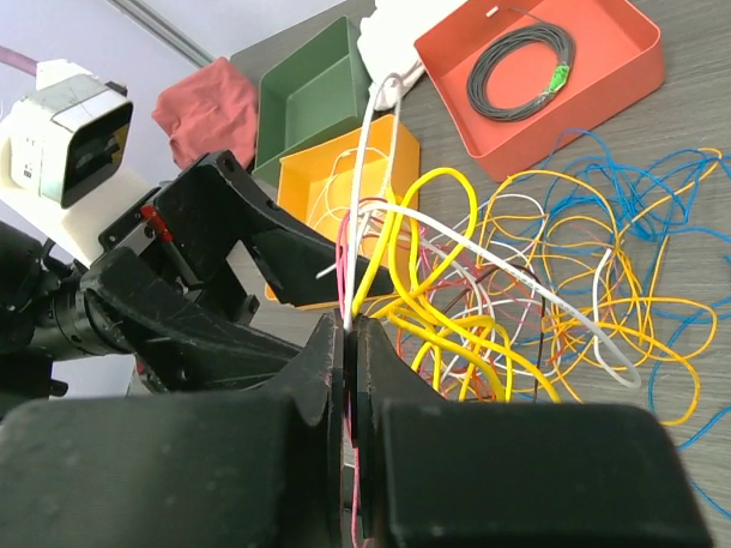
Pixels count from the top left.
The camera's distance to the spot at pixel (499,131) comes out to 51 cm.
The distance from the camera to the spot at pixel (487,210) is 49 cm.
The camera is separated from the spot at pixel (612,72) by 39 cm.
Taking depth into account, the spot at pixel (263,155) and the spot at pixel (532,341) are 47 cm apart.
The distance between the lens and the spot at pixel (176,197) is 23 cm.
